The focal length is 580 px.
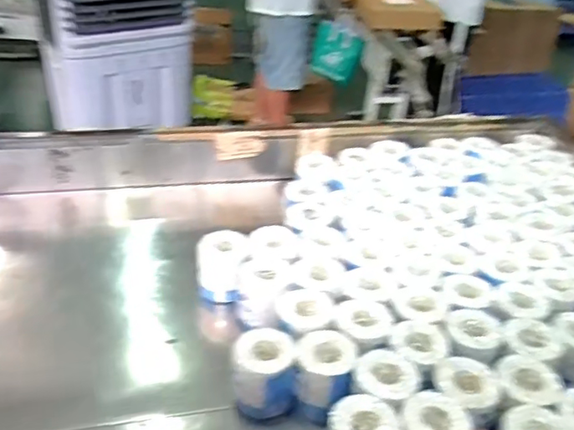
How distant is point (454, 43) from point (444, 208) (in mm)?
1602

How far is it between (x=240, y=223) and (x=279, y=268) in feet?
1.790

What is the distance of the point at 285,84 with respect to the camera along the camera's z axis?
9.257 ft

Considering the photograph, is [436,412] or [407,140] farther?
[407,140]

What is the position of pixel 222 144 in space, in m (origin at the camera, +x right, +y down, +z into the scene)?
(-0.162, -0.179, 1.466)

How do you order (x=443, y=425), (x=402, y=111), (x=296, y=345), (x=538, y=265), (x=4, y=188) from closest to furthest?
(x=443, y=425) → (x=296, y=345) → (x=538, y=265) → (x=4, y=188) → (x=402, y=111)

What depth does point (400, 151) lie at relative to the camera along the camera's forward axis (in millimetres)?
1506

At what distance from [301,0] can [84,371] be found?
1996mm

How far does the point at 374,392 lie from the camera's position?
0.848 meters

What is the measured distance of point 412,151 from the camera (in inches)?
59.17

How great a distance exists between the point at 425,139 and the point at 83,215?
92.4 centimetres

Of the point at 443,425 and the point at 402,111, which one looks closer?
the point at 443,425

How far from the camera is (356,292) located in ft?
3.420

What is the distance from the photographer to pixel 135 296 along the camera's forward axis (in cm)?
154.7

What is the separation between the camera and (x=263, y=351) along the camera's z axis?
91.4 cm

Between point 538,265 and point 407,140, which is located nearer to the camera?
point 538,265

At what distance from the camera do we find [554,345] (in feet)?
3.094

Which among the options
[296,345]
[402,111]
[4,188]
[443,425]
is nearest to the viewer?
[443,425]

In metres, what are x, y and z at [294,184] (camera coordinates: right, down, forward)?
(0.016, -0.070, 1.317)

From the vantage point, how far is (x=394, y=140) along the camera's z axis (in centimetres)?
152.6

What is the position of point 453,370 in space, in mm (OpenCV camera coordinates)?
(254, 236, 879)

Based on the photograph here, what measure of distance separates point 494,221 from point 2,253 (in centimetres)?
118.0

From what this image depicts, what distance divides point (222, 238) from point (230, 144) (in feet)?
1.272
